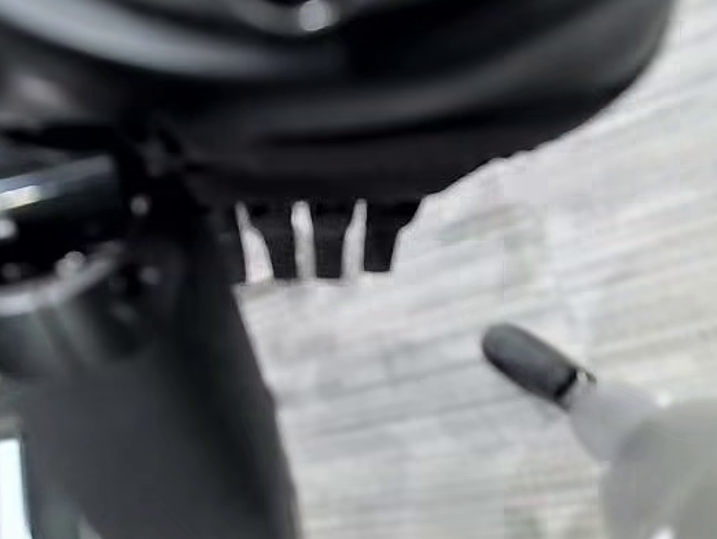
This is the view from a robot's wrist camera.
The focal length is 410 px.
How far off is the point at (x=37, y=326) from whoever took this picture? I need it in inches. 1.8
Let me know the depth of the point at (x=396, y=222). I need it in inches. 4.7
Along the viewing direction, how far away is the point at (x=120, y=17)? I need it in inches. 1.6
